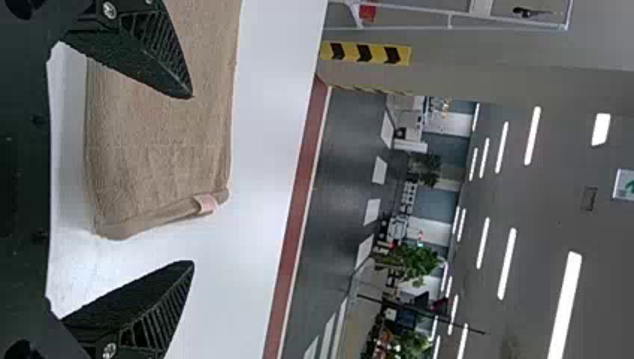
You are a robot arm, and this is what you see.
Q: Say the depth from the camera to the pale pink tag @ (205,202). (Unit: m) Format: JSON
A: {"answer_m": 0.35}
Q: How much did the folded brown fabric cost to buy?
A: The photo can't show what the fabric cost.
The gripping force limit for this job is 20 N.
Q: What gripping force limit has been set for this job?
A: 20 N
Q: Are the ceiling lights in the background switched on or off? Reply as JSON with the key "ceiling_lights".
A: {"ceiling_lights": "on"}
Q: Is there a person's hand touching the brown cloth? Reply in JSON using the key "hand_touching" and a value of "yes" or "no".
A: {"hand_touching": "no"}
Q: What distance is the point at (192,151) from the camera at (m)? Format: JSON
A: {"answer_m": 0.33}
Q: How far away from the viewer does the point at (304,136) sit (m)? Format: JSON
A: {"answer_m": 2.91}
